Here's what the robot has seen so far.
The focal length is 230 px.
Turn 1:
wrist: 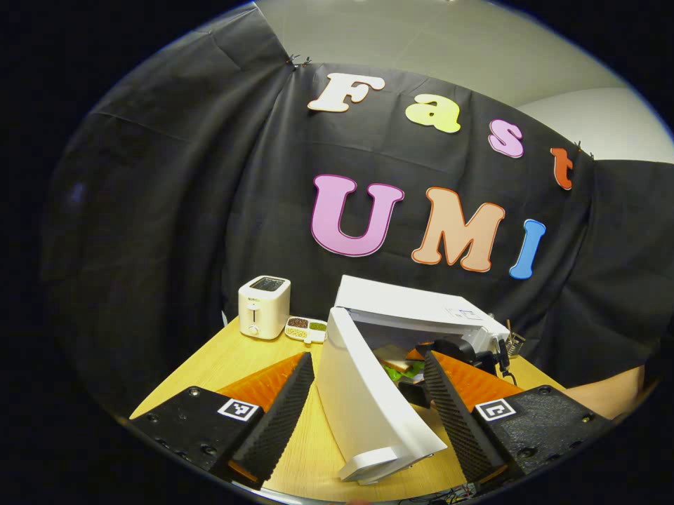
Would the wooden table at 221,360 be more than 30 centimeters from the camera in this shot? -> yes
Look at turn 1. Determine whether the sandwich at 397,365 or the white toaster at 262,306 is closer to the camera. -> sandwich
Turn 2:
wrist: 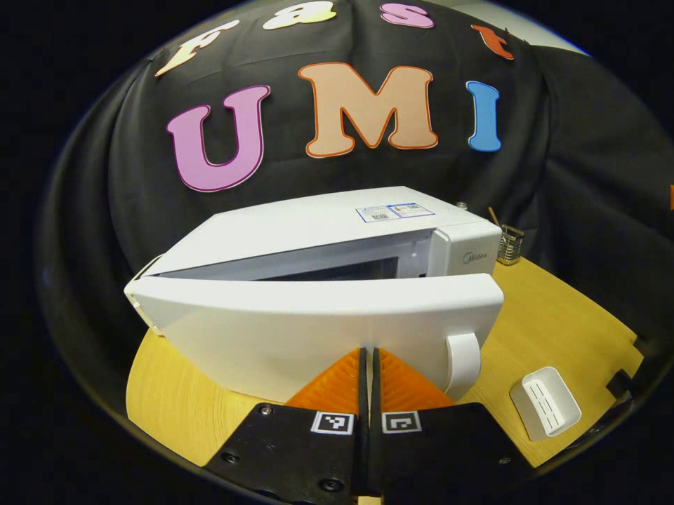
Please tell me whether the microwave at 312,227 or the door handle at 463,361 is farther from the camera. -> microwave
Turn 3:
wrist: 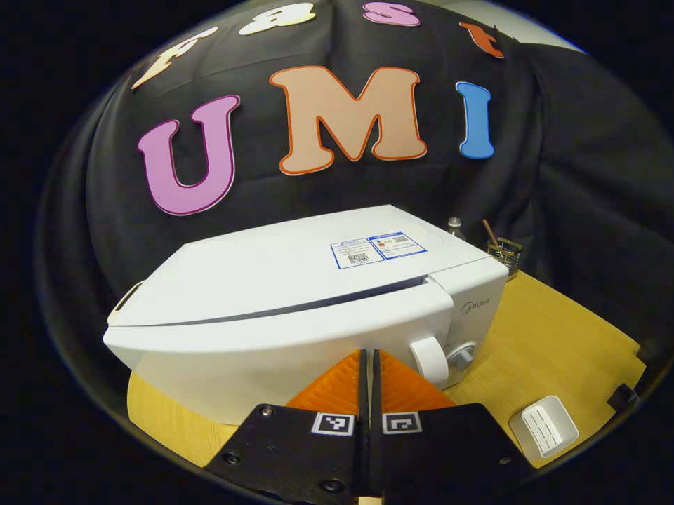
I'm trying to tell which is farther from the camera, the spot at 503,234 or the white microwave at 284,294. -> spot at 503,234
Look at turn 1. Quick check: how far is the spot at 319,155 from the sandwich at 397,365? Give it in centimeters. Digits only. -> 77.9
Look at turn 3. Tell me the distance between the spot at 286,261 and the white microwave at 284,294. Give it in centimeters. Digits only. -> 5.6
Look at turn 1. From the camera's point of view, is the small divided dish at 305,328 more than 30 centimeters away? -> yes
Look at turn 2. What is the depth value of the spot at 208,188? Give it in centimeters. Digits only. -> 48.8
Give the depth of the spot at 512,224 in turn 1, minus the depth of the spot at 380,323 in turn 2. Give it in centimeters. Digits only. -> 56.1
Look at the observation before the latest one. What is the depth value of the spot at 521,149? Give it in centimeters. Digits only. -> 49.4
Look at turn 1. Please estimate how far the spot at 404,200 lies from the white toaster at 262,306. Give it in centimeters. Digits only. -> 58.3
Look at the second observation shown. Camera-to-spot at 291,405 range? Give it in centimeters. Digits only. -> 7.6
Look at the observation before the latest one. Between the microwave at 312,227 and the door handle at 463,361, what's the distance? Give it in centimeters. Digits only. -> 19.1
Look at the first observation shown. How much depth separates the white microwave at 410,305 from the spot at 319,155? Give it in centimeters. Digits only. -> 28.3
